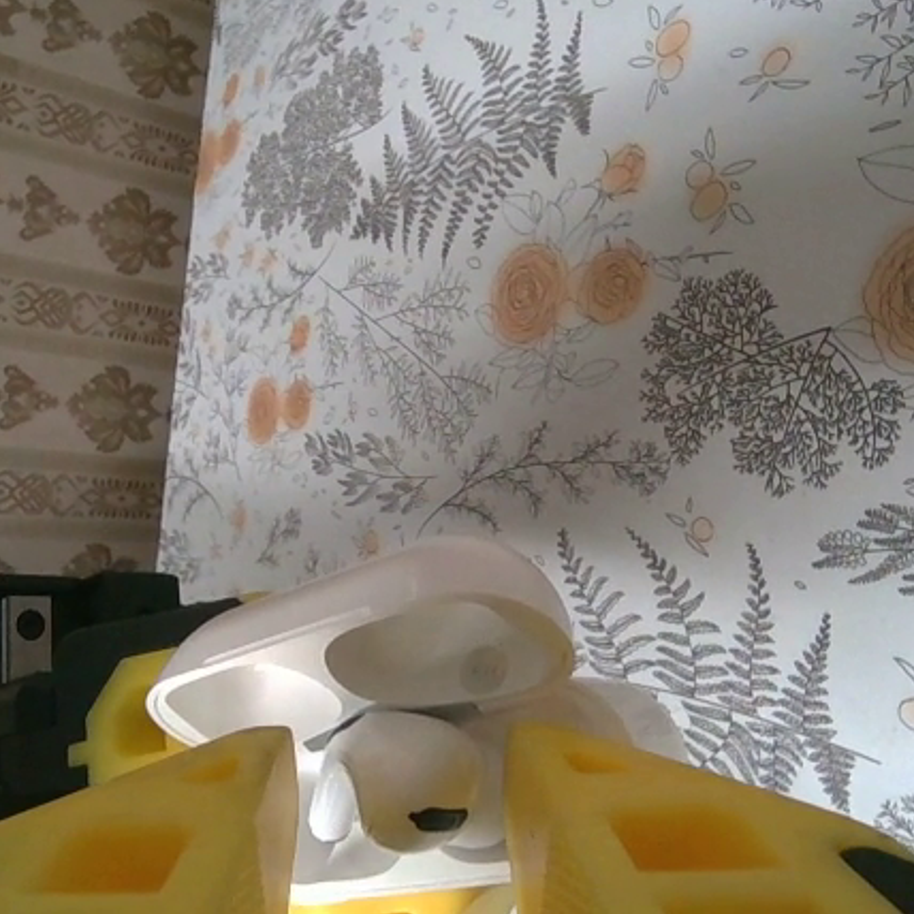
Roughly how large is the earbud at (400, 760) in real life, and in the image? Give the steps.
Actual span ≈ 1.5 cm
Endpoints: (386, 847), (408, 714)
Span in the image = √((408 - 386)² + (847 - 714)²) = 135 px
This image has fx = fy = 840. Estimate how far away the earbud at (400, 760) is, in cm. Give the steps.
Depth = focal length × actual span / span in the image = 840 × 1.5 / 135 = 9.3 cm
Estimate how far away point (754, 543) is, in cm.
23.8
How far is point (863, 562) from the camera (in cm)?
21.4
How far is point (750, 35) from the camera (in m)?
0.253
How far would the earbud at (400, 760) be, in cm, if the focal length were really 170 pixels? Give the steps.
Depth = focal length × actual span / span in the image = 170 × 1.5 / 135 = 1.9 cm
